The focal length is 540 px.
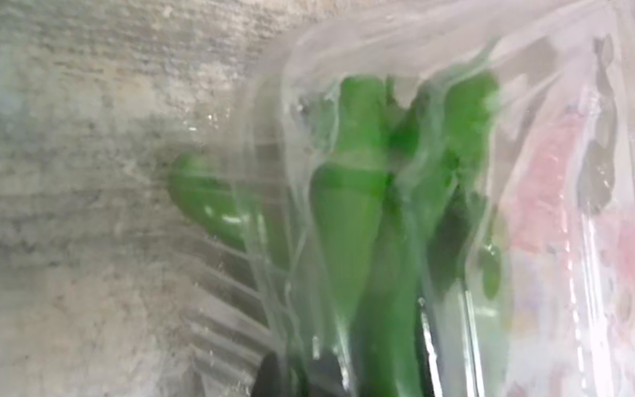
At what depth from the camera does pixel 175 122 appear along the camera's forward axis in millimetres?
133

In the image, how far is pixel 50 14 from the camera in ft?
0.353

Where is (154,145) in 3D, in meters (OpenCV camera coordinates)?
(-0.039, -0.013, 0.129)

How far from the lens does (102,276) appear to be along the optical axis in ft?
0.405

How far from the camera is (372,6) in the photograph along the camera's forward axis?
188mm

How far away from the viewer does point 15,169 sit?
0.352 feet

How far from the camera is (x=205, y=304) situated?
0.145m

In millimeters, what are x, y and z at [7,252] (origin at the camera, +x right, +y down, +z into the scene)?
(-61, 9, 108)

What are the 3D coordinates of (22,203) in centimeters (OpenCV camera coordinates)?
(-5.9, 0.0, 10.9)

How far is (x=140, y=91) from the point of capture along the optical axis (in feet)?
0.410

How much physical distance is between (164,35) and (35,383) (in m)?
0.074

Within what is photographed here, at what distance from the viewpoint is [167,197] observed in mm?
134

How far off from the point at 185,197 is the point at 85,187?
0.026 metres

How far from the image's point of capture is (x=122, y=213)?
125 millimetres
